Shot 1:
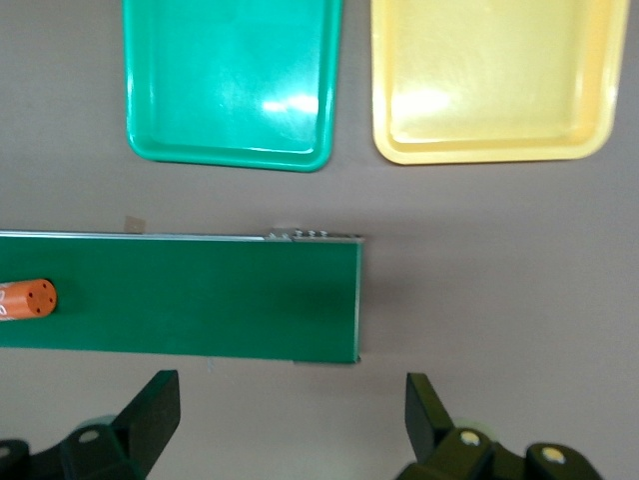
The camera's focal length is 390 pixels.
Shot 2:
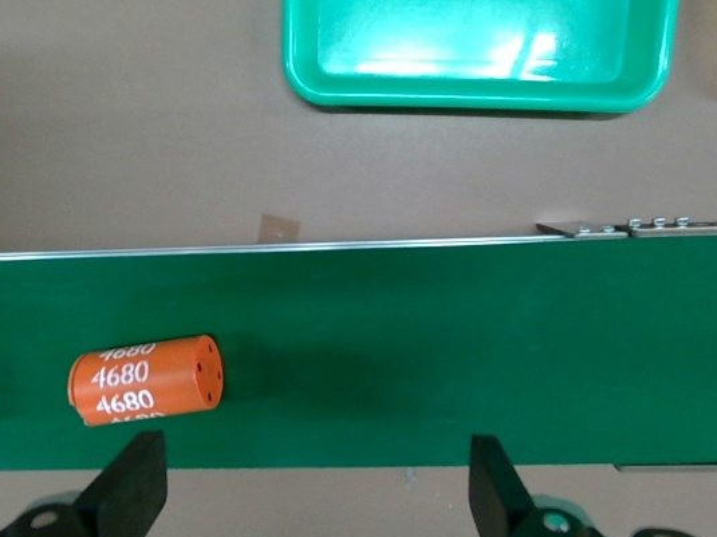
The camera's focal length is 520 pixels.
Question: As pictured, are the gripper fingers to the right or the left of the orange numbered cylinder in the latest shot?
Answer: Right.

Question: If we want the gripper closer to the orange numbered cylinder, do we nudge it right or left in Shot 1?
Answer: Left.

